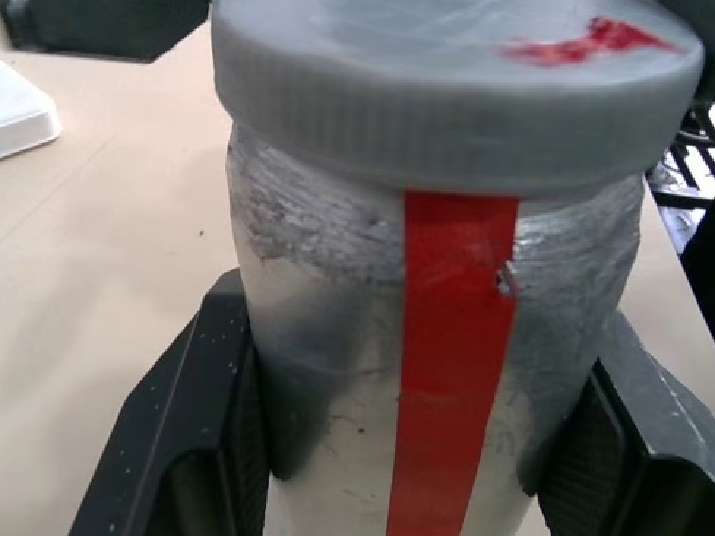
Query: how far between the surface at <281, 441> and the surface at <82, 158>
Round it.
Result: 0.38 metres
